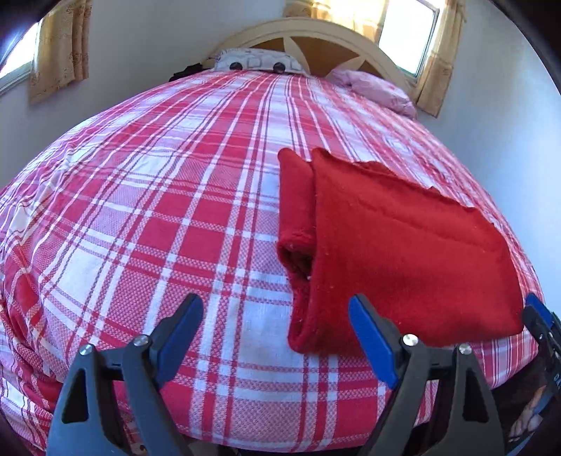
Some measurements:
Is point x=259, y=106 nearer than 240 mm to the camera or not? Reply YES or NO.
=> NO.
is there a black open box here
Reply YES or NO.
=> NO.
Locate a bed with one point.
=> x=175, y=218
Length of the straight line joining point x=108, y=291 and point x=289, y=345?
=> 140 mm.
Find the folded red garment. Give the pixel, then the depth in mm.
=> x=403, y=253, 169 mm
